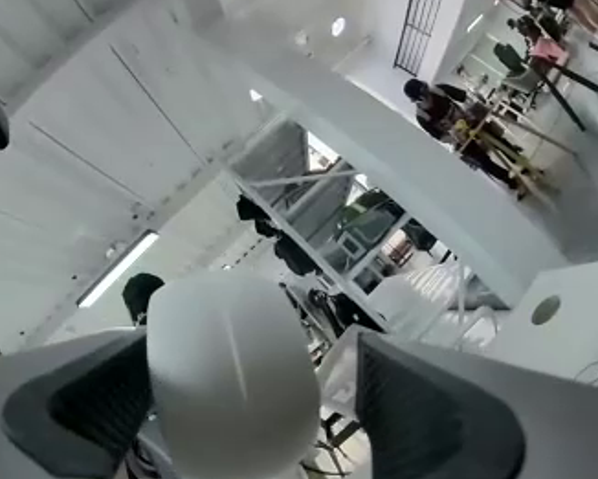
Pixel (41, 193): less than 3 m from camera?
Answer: yes
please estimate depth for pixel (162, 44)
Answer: about 1.44 m
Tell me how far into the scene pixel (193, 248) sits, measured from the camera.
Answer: about 4.19 m
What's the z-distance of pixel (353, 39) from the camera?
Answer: about 6.17 m
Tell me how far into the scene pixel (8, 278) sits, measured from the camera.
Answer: about 1.76 m
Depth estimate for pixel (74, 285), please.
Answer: about 2.60 m
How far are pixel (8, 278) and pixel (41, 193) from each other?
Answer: about 1.08 m
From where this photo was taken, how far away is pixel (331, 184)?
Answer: about 1.51 m
